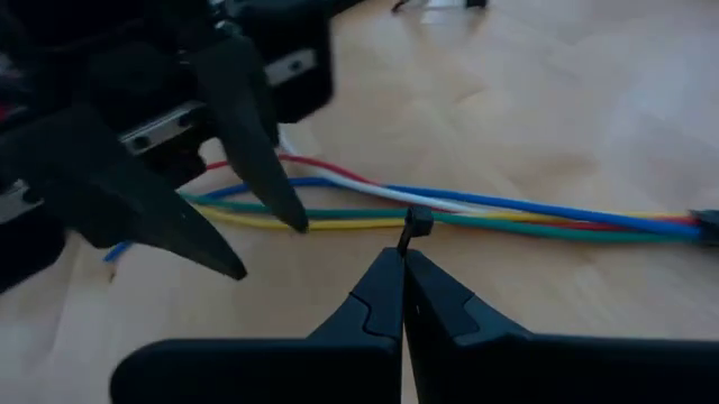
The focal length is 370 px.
Question: Estimate the real-world distance between point (x=570, y=255) and point (x=658, y=115).
Answer: ~10.5 centimetres.

Question: i need the depth for point (x=658, y=115)
Answer: ~20.1 centimetres.

Question: Give an estimate of the distance between point (x=672, y=236) and point (x=424, y=144).
Answer: ~14.0 centimetres.

Question: I'd like to know the distance between point (x=85, y=73) and point (x=55, y=363).
Answer: ~20.0 centimetres.

Question: Distance of point (x=85, y=73) from camera < 7 centimetres?
Answer: No.

Question: By how much does the camera's distance to point (x=55, y=363) exceed its distance to point (x=672, y=236)?
Answer: ~8.0 centimetres.

Question: Checking: how far is point (x=424, y=144) from my camera right now?
Answer: ~24.5 centimetres.

Question: Which lies at the greater depth: point (x=338, y=274) or point (x=570, y=255)?
Answer: Point (x=338, y=274).

